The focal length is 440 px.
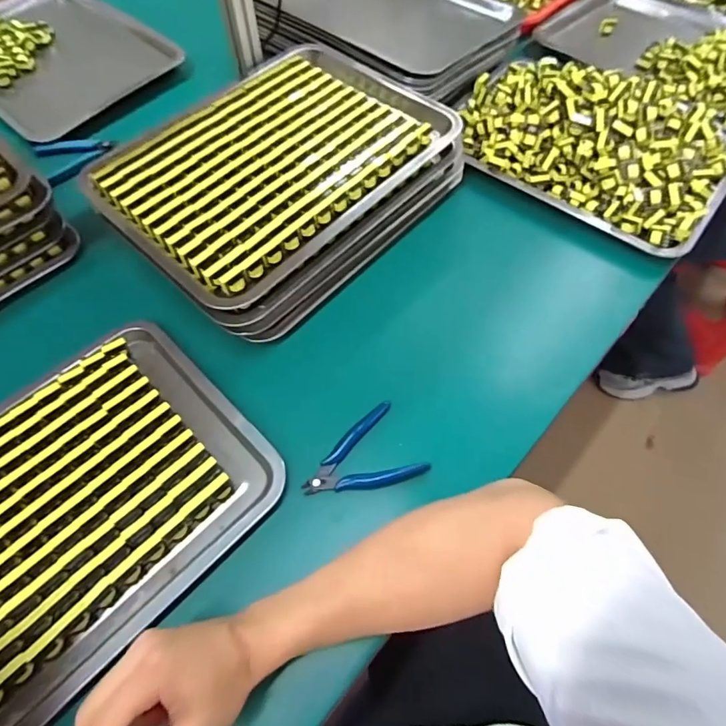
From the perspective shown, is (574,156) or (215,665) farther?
(574,156)

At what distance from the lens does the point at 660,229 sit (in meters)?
0.520

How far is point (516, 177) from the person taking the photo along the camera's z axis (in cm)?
59.4

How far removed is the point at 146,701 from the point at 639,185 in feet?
2.273

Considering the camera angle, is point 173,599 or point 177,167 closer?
point 173,599

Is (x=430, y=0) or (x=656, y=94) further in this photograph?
(x=430, y=0)

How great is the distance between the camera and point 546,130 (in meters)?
0.573

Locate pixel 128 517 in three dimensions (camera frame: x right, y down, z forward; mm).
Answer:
(-209, 137, 390)

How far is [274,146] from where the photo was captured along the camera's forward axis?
52.0 cm

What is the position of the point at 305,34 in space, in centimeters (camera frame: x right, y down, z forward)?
(-8.3, -47.6, 63.5)

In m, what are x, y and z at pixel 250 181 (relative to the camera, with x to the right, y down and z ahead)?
(-0.126, -0.204, 0.492)

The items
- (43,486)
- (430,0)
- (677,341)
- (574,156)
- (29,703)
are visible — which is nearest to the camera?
(29,703)

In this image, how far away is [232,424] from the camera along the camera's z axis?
446 millimetres

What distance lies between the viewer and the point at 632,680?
0.693 ft

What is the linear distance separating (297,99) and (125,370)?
1.297 feet

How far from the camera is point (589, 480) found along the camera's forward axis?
1.091 meters

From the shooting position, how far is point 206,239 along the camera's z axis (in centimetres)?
44.7

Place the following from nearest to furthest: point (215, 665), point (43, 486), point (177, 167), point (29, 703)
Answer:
point (215, 665), point (29, 703), point (43, 486), point (177, 167)

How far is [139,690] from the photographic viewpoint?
0.274 m

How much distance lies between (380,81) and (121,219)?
15.38 inches

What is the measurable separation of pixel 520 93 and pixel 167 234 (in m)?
0.479

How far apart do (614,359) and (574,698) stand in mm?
1160

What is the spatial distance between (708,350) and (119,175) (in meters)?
1.411
